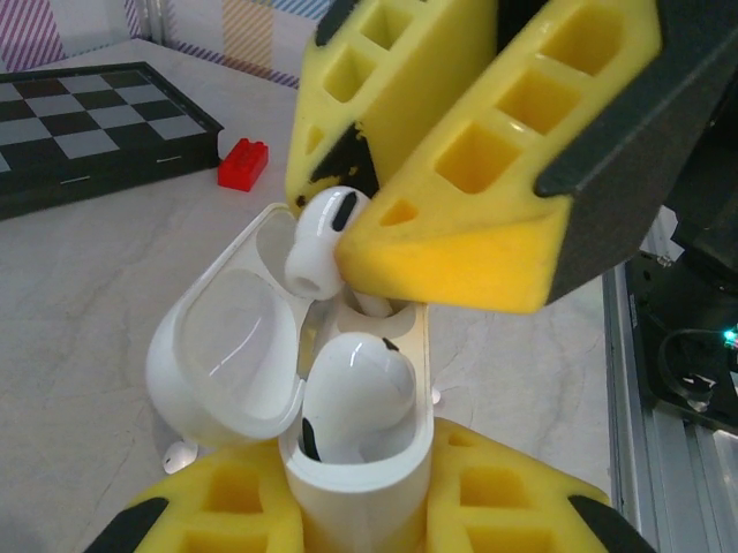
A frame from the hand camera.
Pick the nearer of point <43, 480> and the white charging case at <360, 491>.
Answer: the white charging case at <360, 491>
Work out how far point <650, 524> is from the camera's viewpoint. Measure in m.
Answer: 0.260 meters
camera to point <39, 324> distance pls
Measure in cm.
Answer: 29.4 centimeters
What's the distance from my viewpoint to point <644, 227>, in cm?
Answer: 8.8 centimeters
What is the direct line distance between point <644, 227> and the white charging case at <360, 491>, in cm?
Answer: 7.4 centimeters
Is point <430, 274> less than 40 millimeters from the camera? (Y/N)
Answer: N
